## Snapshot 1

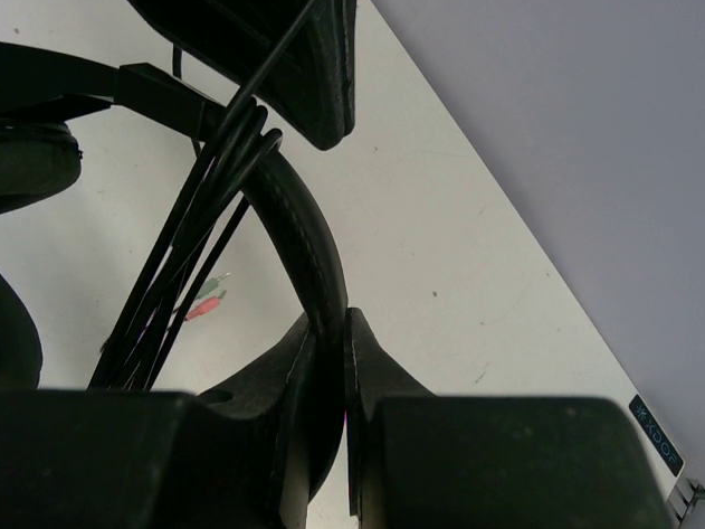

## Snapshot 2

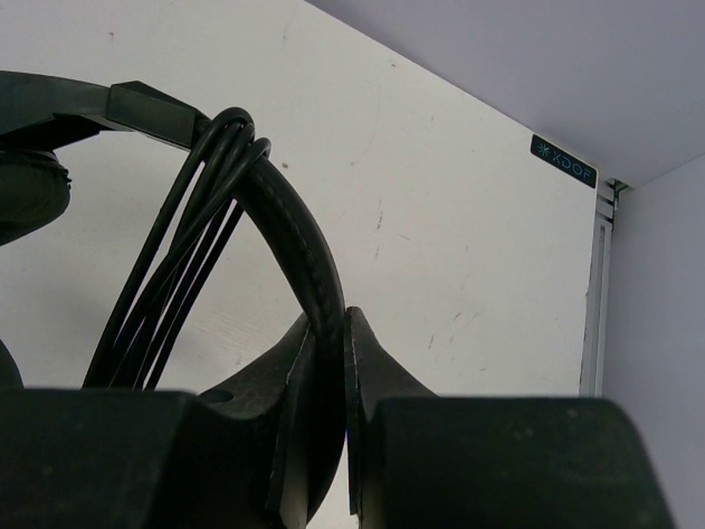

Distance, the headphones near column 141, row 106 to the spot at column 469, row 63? 0.508 m
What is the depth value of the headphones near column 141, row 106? 0.112 m from the camera.
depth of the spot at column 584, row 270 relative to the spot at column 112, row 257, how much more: It's 0.176 m deeper.
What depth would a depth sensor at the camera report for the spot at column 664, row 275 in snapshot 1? 0.539 m.
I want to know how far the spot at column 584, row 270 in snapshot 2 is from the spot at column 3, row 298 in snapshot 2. Just about 0.592 m.
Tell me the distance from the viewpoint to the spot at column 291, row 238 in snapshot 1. 0.110 m from the camera.
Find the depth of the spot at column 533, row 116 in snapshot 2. 0.571 m, roughly.
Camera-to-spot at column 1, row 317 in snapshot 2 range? Roughly 0.324 m.
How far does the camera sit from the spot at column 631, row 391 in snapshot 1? I'd say 0.611 m.
